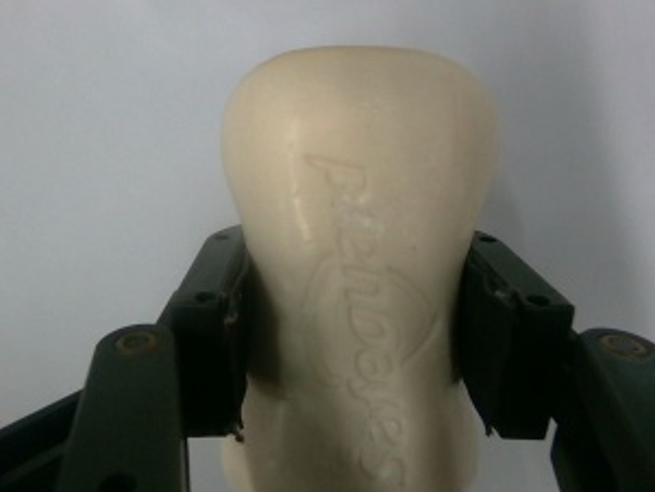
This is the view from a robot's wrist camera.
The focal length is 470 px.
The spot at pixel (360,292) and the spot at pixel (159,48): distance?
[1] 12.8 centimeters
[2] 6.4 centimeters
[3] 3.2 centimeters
1
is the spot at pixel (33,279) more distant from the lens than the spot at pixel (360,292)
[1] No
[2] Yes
2
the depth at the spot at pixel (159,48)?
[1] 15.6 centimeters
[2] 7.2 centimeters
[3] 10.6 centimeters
1
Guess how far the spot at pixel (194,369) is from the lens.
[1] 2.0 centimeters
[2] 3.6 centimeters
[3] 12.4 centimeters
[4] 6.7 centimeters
4
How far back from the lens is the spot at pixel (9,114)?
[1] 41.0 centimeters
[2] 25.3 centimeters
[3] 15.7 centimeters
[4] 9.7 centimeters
3
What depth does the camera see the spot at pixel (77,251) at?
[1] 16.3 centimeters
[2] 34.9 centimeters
1
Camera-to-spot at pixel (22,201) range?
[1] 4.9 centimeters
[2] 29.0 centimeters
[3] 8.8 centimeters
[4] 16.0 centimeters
4
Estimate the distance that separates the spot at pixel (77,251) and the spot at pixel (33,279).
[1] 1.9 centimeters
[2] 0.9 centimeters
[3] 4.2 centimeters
1
